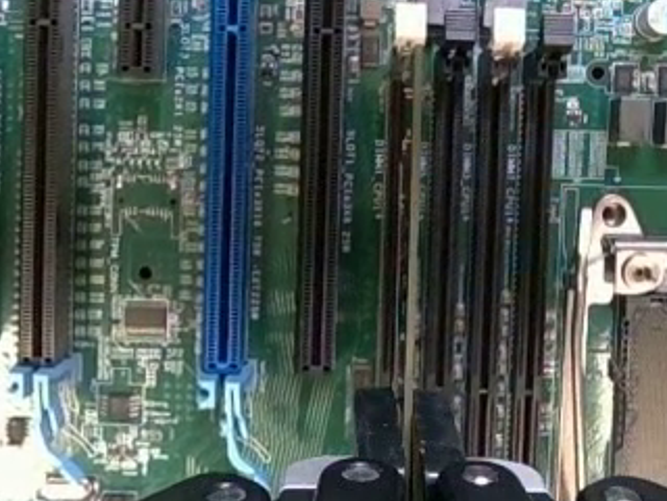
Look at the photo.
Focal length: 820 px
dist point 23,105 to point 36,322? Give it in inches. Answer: It comes to 1.9 in.
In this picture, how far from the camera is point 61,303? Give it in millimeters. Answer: Its depth is about 184 mm.
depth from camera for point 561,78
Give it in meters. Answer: Depth: 0.175 m.
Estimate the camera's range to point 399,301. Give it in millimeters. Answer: Depth: 188 mm.
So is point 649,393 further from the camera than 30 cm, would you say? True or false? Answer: false
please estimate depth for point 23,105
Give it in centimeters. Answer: About 17.6 cm from the camera.
